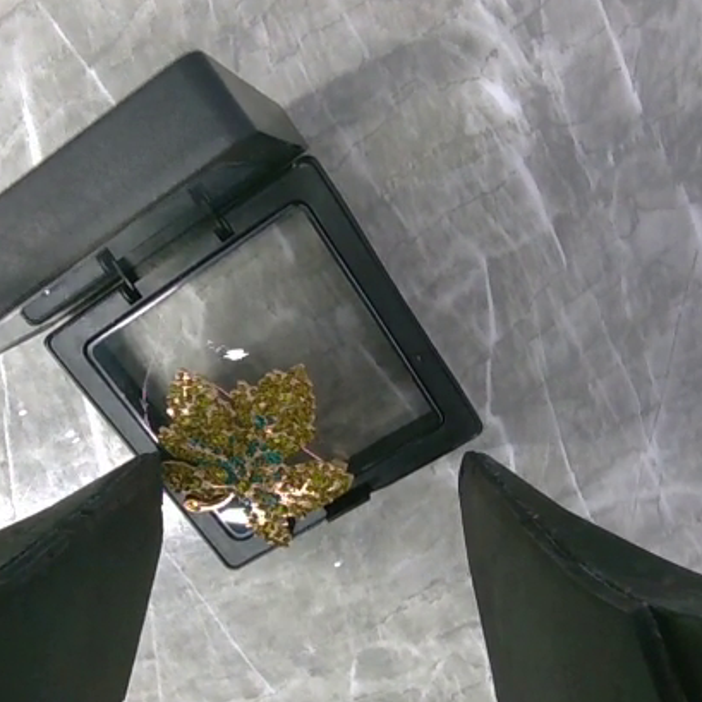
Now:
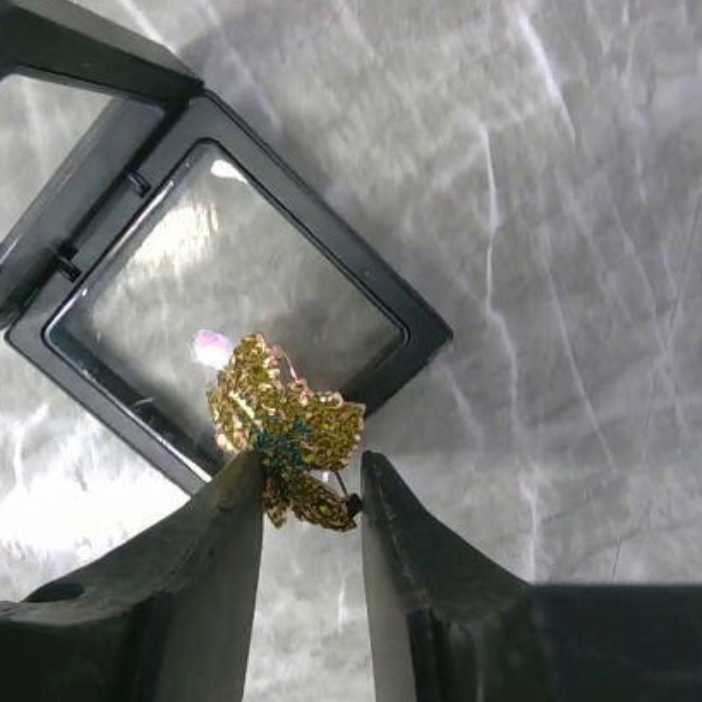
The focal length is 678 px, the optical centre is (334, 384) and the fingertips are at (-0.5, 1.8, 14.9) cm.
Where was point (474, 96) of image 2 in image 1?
[473, 228]
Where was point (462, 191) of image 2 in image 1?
[463, 310]
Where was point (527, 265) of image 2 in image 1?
[524, 374]
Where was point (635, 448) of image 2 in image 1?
[624, 532]
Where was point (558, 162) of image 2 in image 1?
[551, 284]
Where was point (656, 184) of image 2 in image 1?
[640, 302]
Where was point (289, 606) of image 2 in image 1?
[303, 682]
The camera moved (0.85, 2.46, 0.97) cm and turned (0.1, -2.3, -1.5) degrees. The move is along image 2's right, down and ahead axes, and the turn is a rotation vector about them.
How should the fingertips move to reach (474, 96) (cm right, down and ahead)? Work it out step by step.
Match in image 1: (473, 228)
Lens distortion: small
Corrected for the turn = (473, 228) rotated by (-0.1, 2.3, 1.5) degrees = (506, 232)
Parallax in y = 232 − 96 = 136 px
Pixels from centre = 232 − 384 = -152 px
Depth = (focal length × move down − pixels from centre × move ahead) ÷ parallax = (678 × 2.46 − (-152) × 0.97) ÷ 136 = (1667.88 − (-147.44)) ÷ 136 = 1815.32 ÷ 136 = 13.3 cm
Right of the camera = (x − centre x) × depth ÷ focal length = (474 − 334) × 13.3 ÷ 678 = 2.7 cm
Down from the camera = (y − centre y) × depth ÷ focal length = (96 − 384) × 13.3 ÷ 678 = -5.6 cm
From the fingertips = (right, down, depth) − fingertips = (2.7, -5.6, 13.3) − (-0.5, 1.8, 14.9) = (3.2, -7.4, -1.6) cm
Between the fingers? no
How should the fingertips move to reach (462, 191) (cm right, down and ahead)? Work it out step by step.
Match in image 1: (463, 310)
Lens distortion: small
Corrected for the turn = (463, 310) rotated by (-0.1, 2.3, 1.5) degrees = (493, 314)
Parallax in y = 314 − 191 = 123 px
Pixels from centre = 314 − 384 = -70 px
Depth = (focal length × move down − pixels from centre × move ahead) ÷ parallax = (678 × 2.46 − (-70) × 0.97) ÷ 123 = (1667.88 − (-67.9)) ÷ 123 = 1735.78 ÷ 123 = 14.1 cm
Right of the camera = (x − centre x) × depth ÷ focal length = (462 − 334) × 14.1 ÷ 678 = 2.7 cm
Down from the camera = (y − centre y) × depth ÷ focal length = (191 − 384) × 14.1 ÷ 678 = -4.0 cm
From the fingertips = (right, down, depth) − fingertips = (2.7, -4.0, 14.1) − (-0.5, 1.8, 14.9) = (3.2, -5.8, -0.8) cm
Between the fingers? no
